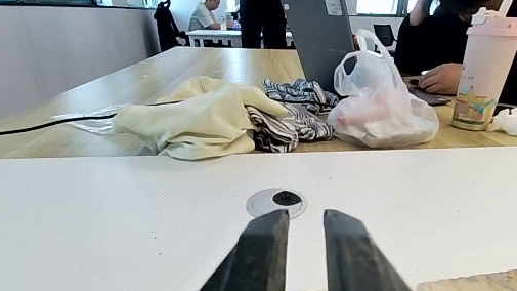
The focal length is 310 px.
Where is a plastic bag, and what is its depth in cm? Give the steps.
Pixel: (380, 114)
Endpoints: (336, 131), (402, 79)
Apparent size = sqrt((402 - 336)**2 + (131 - 79)**2) = 84 px
Real size ~ 12.4 cm
Depth = focal length * real size / apparent size = 310 * 12.4 / 84 = 45.8 cm
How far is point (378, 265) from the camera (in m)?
0.066
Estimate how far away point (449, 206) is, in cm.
29.1
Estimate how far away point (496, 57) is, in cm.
48.7
